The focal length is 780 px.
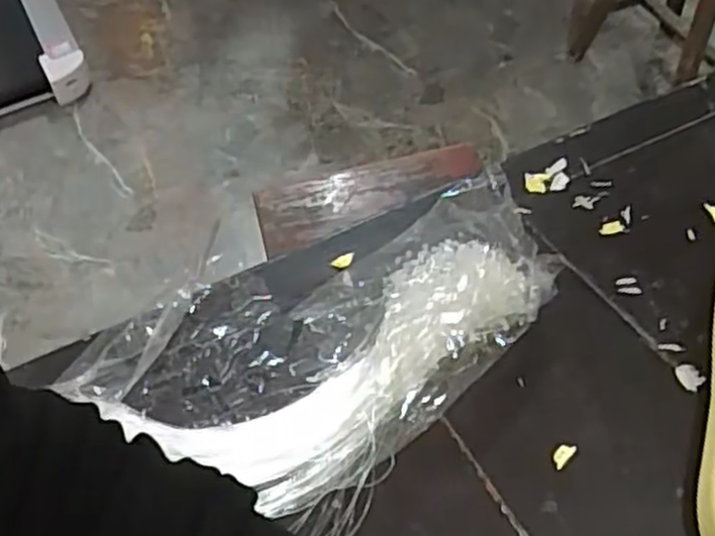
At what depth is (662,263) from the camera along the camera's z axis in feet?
1.901

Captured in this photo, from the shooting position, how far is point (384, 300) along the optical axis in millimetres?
510

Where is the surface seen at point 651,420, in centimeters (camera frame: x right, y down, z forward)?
(18.4, 9.5, 50.5)

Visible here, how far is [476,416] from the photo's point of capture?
50.8cm

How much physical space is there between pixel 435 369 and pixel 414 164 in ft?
2.278

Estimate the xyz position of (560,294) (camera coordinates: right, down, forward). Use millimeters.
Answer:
(140, 18, 552)

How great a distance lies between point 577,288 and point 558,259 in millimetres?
23

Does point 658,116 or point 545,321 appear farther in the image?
point 658,116

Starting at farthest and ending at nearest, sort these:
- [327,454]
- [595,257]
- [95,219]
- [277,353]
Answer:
[95,219] > [595,257] > [277,353] > [327,454]

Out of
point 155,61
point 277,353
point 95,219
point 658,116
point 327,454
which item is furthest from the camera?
point 155,61

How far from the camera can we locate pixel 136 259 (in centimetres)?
173.7

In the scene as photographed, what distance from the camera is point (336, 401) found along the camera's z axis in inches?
19.21

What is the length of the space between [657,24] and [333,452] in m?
2.255

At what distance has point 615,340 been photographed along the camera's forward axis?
54.0 cm

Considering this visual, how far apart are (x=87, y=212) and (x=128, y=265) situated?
1.005 feet

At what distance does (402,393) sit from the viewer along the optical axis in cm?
49.1

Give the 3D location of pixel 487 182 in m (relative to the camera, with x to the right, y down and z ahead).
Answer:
(0.090, -0.061, 0.551)

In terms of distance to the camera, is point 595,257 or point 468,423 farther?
point 595,257

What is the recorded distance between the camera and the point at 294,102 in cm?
217.8

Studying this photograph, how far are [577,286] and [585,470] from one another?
0.432 feet

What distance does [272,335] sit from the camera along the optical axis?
540mm

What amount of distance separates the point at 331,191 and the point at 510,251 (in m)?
0.626

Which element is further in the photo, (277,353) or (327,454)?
(277,353)
